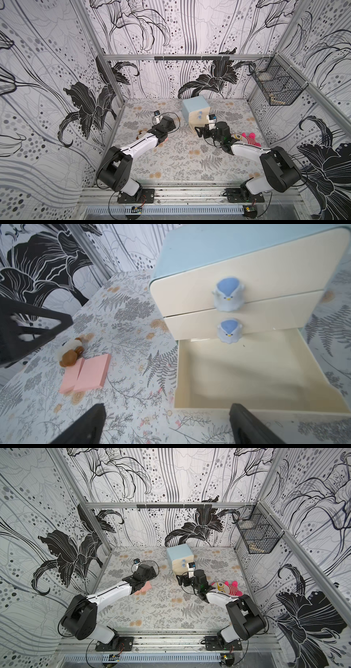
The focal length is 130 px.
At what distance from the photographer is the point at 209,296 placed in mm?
155

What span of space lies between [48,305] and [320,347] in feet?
2.70

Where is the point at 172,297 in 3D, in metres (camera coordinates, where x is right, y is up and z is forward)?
(-0.004, 0.041, 0.161)

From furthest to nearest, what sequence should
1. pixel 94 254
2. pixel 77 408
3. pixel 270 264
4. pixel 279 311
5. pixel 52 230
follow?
pixel 94 254 → pixel 52 230 → pixel 77 408 → pixel 279 311 → pixel 270 264

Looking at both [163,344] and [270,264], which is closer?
[270,264]

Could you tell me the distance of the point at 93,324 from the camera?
45.8cm

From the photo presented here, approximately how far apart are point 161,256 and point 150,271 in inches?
16.33

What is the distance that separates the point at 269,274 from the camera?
13.0cm

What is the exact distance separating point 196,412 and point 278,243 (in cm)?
20.9

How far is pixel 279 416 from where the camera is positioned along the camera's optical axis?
180 millimetres

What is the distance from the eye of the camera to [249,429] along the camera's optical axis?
0.08 meters

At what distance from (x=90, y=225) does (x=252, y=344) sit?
2.338ft

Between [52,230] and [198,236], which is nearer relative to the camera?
[198,236]

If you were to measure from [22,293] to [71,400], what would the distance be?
46.3 centimetres

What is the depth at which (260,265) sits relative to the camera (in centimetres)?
12.3

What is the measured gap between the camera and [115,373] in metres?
0.30

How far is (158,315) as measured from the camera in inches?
14.62

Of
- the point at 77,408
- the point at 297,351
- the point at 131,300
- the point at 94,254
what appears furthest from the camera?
the point at 94,254

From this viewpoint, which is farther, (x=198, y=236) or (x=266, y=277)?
(x=198, y=236)

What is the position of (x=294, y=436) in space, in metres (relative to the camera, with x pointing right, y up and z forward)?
(0.139, -0.112, 0.167)

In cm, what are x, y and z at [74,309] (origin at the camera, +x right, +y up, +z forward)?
(-48.5, 10.6, 61.4)

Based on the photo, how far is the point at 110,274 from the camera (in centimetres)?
70.8

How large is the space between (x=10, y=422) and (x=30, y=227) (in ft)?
1.95
